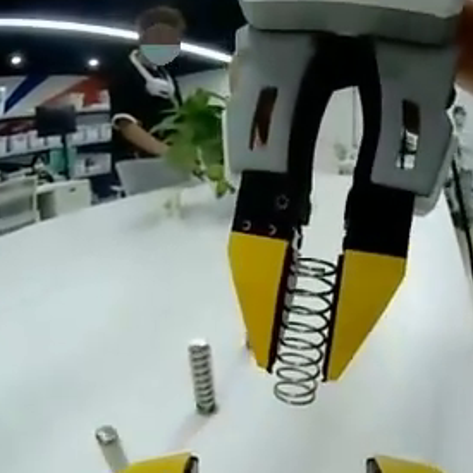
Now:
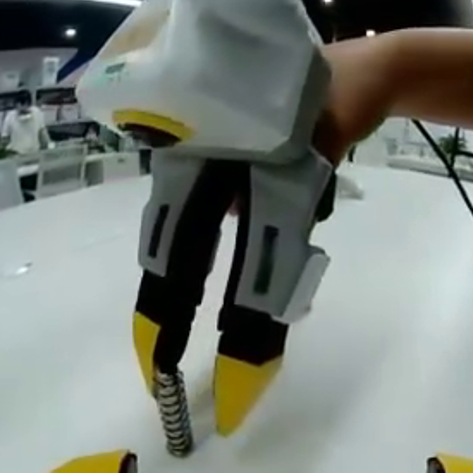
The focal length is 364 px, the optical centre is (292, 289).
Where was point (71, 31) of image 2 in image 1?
[17, 59]
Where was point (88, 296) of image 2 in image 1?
[41, 345]
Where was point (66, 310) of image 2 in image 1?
[21, 362]
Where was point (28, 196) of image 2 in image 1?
out of view
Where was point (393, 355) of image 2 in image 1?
[347, 381]
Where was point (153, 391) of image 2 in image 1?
moved
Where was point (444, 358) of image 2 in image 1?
[401, 379]
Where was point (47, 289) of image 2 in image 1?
[1, 340]
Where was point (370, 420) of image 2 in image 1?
[328, 455]
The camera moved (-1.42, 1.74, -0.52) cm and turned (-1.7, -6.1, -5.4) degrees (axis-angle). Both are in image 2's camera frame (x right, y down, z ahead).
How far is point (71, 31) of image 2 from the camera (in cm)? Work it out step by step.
Same point in image 1: (17, 59)
Lens distortion: too large to triangulate
Estimated depth ~ 309.8 cm
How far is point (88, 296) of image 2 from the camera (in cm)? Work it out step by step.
Same point in image 1: (41, 345)
Lens distortion: too large to triangulate
Estimated depth ~ 34.8 cm
